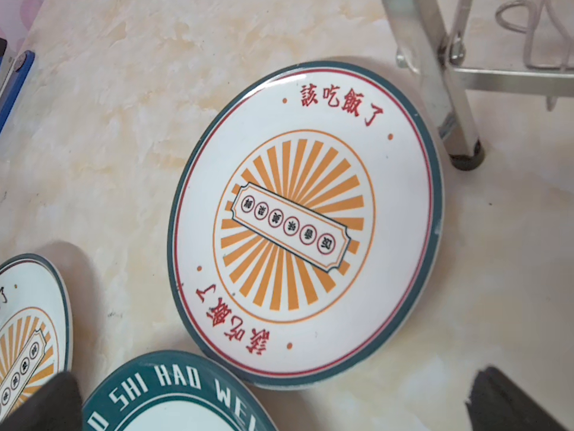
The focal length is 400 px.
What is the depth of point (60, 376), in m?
0.10
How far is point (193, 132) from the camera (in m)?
0.33
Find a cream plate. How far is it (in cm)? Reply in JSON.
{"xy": [304, 225], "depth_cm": 23.7}
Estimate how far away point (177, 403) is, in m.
0.24
